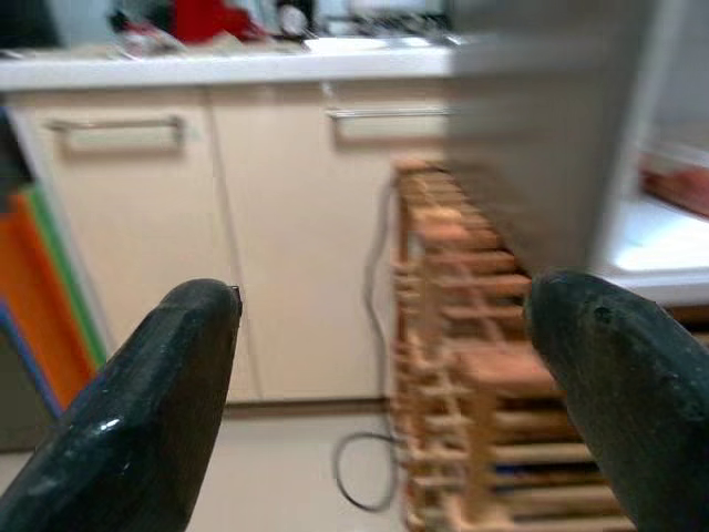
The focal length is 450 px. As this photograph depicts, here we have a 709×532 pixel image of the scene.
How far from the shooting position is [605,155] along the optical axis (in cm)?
28.4

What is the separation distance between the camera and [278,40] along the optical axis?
88.8cm

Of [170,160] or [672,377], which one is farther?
[170,160]

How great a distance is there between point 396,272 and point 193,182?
0.395 m

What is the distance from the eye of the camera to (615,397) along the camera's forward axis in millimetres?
73

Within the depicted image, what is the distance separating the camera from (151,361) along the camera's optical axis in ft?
0.214

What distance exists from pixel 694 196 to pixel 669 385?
468mm

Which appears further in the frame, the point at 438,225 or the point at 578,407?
the point at 438,225

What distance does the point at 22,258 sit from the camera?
820 millimetres

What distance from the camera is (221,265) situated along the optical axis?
2.811 ft

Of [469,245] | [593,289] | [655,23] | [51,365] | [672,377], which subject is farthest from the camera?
[51,365]

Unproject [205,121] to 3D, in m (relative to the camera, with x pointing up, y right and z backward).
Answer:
(0.226, -0.240, -0.728)

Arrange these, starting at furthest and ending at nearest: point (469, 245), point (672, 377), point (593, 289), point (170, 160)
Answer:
point (170, 160) > point (469, 245) > point (593, 289) > point (672, 377)

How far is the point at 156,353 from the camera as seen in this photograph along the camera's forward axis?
67mm

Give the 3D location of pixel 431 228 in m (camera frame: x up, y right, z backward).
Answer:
(0.037, 0.092, -0.521)

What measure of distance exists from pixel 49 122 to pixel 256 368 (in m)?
0.600

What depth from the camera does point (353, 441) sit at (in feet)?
3.360

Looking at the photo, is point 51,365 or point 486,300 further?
point 51,365

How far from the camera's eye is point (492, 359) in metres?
0.338

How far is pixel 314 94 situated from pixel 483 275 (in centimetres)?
42.7

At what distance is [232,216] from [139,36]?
0.392 m

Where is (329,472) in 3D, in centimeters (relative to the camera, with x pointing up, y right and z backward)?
(-45.5, -5.0, -95.6)

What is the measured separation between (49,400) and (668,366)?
1127 mm
